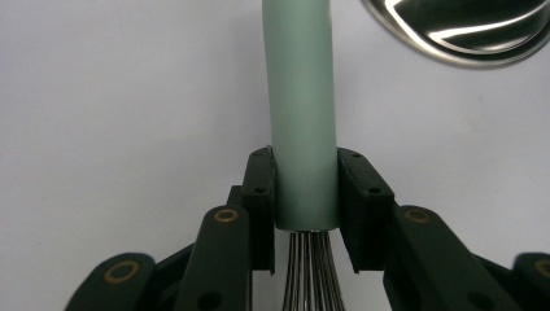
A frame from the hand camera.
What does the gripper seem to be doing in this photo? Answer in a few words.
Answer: Gripping a utensil
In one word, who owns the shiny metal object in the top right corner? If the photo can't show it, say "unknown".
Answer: Unknown
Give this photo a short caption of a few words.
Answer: Robot gripper around a pale green handle
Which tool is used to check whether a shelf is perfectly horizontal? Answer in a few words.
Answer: A spirit level
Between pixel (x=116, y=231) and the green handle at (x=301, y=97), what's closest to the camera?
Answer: The green handle at (x=301, y=97)
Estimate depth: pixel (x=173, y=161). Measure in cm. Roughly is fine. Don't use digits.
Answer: Thirteen centimetres
